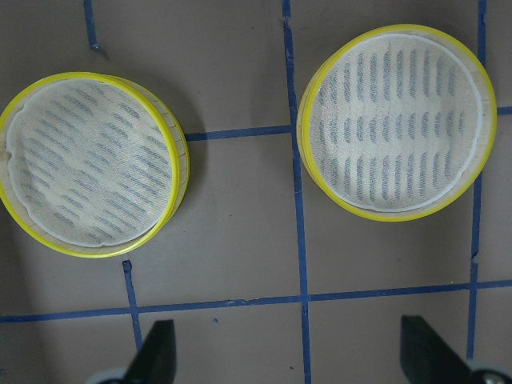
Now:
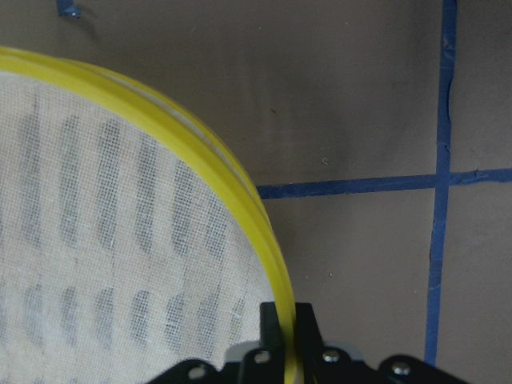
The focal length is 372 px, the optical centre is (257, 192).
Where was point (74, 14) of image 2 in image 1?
[96, 47]
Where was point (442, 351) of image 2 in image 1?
[307, 232]
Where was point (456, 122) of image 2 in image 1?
[298, 95]
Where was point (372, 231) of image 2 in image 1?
[257, 158]
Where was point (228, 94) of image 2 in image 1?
[174, 84]
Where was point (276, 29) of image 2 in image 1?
[197, 50]
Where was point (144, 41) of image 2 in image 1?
[131, 59]
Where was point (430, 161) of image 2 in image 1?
[286, 117]
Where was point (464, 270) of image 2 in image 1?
[314, 181]
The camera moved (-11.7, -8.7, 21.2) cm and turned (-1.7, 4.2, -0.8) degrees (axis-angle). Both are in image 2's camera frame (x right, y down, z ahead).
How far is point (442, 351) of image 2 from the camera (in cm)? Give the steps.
In image 1: (307, 232)
Lens distortion: small
Corrected for the turn = (307, 232) rotated by (1.7, -4.2, 0.8) degrees = (279, 221)
Shift in x = 279 - 442 = -163 px
Pixels from centre = 279 - 257 = 22 px
Depth = (focal length * move right - pixels from centre * move ahead) / shift = (372 * (-11.7) - 22 * 21.2) / (-163) = (-4352.4 - 466.4) / (-163) = -4818.8 / (-163) = 29.6 cm
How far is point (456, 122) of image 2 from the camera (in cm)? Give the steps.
In image 1: (298, 95)
Lens distortion: small
Corrected for the turn = (298, 95) rotated by (1.7, -4.2, 0.8) degrees = (272, 84)
Shift in x = 272 - 456 = -184 px
Pixels from centre = 272 - 257 = 15 px
Depth = (focal length * move right - pixels from centre * move ahead) / shift = (372 * (-11.7) - 15 * 21.2) / (-184) = (-4352.4 - 318) / (-184) = -4670.4 / (-184) = 25.4 cm
